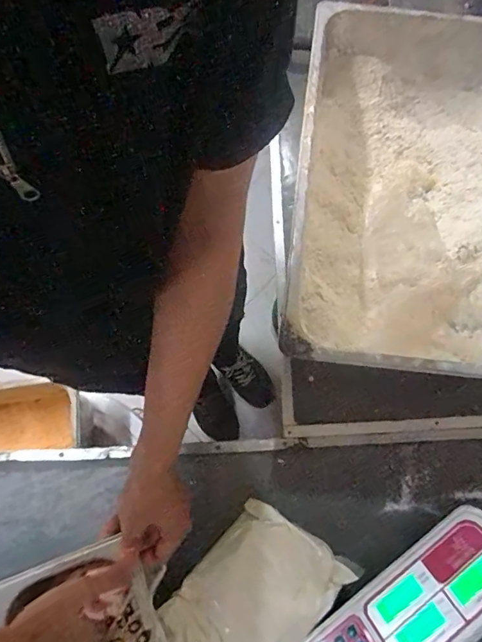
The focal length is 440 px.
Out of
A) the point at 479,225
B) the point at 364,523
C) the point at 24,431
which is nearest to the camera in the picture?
the point at 364,523

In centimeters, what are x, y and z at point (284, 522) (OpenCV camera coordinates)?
(5.3, 23.6, 52.8)

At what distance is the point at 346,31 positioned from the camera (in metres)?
0.65

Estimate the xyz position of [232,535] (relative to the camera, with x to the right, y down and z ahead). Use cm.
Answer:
(-0.7, 25.4, 53.9)

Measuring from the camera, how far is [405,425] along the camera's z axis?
58.5 cm

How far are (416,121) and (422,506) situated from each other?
1.972 ft

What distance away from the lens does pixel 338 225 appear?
2.164ft

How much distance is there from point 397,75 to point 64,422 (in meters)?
0.92

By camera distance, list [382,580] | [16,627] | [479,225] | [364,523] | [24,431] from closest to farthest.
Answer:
[16,627]
[382,580]
[364,523]
[479,225]
[24,431]

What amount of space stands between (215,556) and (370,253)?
451mm

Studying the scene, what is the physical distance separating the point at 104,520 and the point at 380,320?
1.482 feet

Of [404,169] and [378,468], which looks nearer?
[378,468]

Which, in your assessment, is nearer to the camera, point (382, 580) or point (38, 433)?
point (382, 580)

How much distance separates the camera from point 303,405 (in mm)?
611

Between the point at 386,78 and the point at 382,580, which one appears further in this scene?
the point at 386,78

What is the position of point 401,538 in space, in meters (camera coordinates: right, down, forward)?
(0.206, 0.277, 0.555)

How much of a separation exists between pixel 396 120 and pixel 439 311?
0.33m

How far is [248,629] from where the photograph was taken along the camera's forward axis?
503mm

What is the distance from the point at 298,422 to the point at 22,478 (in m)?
0.37

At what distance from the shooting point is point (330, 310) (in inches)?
24.57

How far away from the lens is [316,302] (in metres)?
0.63

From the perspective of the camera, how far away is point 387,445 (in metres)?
0.59

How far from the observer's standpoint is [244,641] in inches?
19.72
